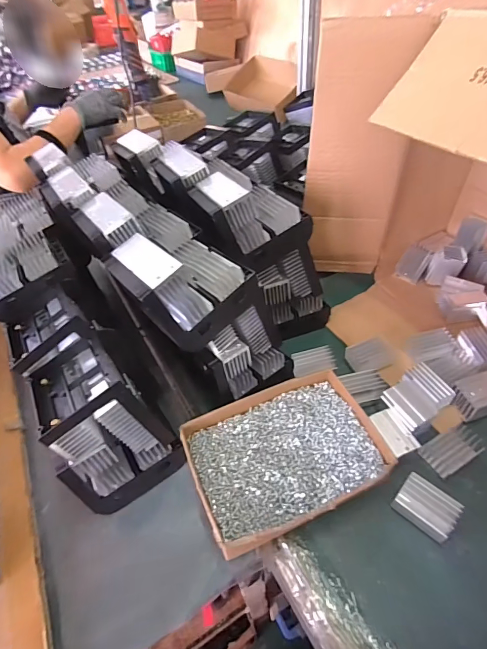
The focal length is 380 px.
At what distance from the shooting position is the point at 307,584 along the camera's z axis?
14.67 inches

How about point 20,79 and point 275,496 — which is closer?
point 275,496

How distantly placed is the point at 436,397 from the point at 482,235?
0.31 metres

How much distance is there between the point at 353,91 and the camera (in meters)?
0.46

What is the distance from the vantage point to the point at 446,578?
1.209 feet

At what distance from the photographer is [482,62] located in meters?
0.37

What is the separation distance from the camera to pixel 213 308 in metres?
0.41

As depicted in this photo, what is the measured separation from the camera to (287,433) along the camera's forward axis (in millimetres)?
460

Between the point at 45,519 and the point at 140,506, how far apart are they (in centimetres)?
11.2

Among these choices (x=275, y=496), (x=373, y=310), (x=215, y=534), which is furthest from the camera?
(x=373, y=310)

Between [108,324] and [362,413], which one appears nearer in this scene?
[362,413]

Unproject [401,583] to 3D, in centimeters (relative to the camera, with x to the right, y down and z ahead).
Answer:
(15.4, 25.2, 36.8)

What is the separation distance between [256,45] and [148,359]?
152.9 cm

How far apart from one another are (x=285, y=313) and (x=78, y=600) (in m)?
0.42

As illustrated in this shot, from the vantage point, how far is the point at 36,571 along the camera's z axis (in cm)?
38.8

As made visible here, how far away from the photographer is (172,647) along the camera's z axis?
0.67 m

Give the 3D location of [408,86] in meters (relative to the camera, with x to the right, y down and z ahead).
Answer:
(0.179, -0.259, 0.411)

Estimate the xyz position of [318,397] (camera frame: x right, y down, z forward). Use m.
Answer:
(0.096, 0.093, 0.483)

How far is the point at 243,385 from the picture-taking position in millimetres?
484

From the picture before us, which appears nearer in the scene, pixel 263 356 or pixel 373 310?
pixel 263 356

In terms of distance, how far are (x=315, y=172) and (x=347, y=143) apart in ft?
0.18

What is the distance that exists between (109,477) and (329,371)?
0.29 metres

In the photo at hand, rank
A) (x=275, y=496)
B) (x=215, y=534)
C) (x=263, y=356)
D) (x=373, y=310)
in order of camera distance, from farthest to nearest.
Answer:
1. (x=373, y=310)
2. (x=263, y=356)
3. (x=275, y=496)
4. (x=215, y=534)
